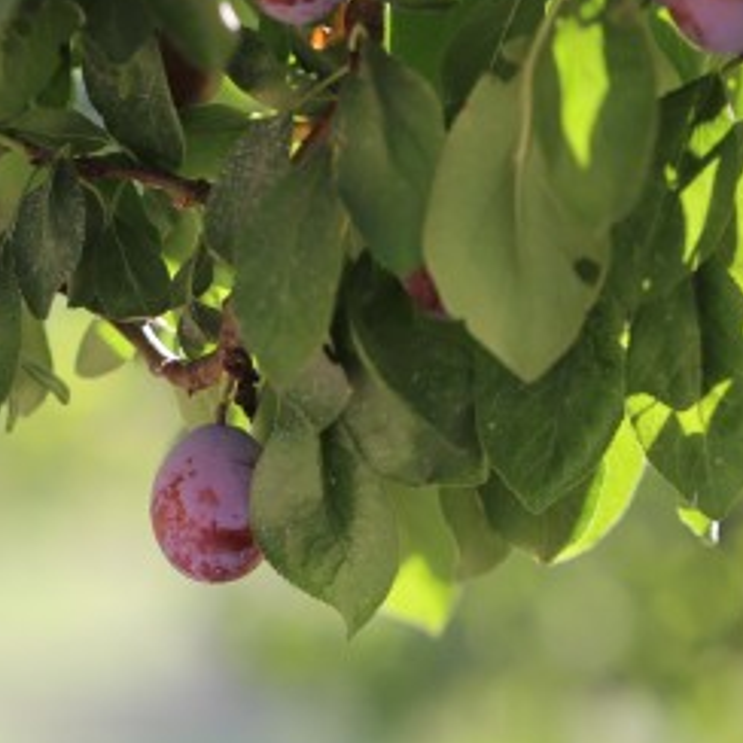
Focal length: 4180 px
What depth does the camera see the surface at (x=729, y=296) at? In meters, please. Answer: 1.151
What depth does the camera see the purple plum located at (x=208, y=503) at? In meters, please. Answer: 1.223
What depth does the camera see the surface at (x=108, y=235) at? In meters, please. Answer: 1.203
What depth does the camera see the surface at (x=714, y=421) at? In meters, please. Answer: 1.160
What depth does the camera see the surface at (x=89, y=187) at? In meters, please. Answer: 1.193
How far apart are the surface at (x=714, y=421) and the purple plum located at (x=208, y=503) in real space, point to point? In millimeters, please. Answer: 156
